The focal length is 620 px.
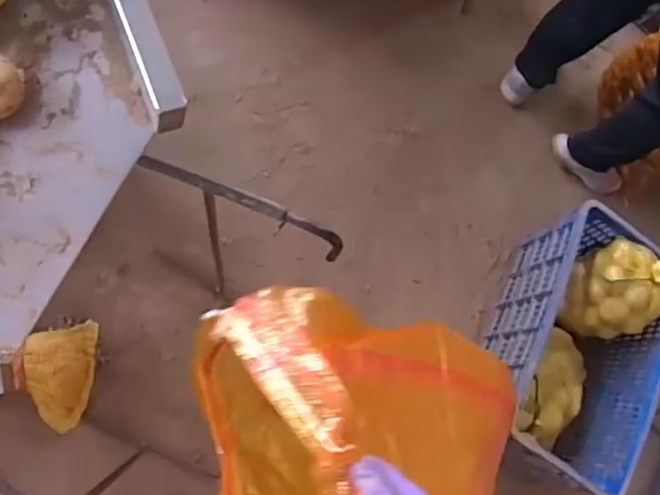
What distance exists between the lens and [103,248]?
3.947ft

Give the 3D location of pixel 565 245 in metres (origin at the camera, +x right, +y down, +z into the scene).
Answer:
(0.487, -0.025, 1.215)

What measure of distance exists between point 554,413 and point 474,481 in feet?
1.83

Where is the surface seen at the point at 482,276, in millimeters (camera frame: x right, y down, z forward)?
(360, 55, 1431)

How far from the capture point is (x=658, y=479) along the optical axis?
1.47 m

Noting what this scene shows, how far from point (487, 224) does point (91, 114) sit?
1.11m

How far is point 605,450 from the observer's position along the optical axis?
122.2 cm

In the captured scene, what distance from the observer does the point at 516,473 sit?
1.34m

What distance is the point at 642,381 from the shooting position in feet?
4.11

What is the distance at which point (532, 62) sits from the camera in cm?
139.5

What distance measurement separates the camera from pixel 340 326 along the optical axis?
61.2 cm

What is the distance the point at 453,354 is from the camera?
72.2cm

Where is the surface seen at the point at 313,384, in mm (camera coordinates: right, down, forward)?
(-12, 106, 479)

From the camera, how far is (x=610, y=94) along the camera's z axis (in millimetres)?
1492
